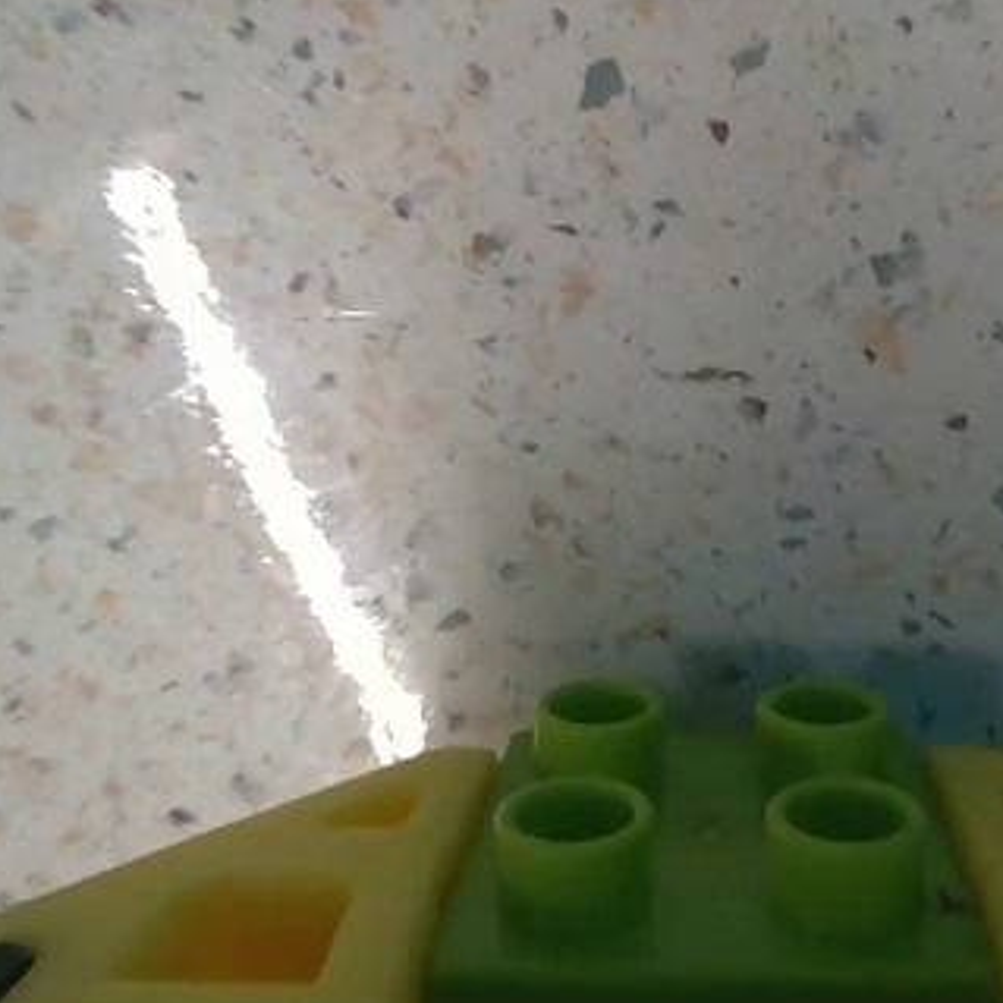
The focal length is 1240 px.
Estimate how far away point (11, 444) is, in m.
0.106
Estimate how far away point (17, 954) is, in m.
0.062
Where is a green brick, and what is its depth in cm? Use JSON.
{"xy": [655, 954], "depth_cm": 6.7}
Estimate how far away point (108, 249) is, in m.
0.103
